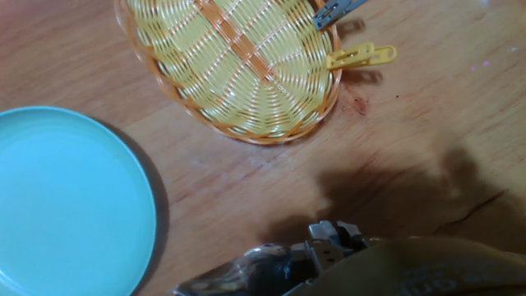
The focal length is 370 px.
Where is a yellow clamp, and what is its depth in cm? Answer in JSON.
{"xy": [360, 56], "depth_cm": 26.7}
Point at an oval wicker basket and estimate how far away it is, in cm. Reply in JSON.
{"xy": [233, 53], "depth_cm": 33.7}
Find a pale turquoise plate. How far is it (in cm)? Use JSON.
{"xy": [77, 205], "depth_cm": 35.0}
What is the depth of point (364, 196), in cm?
34.9
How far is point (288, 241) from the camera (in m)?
0.352
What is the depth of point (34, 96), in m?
0.350
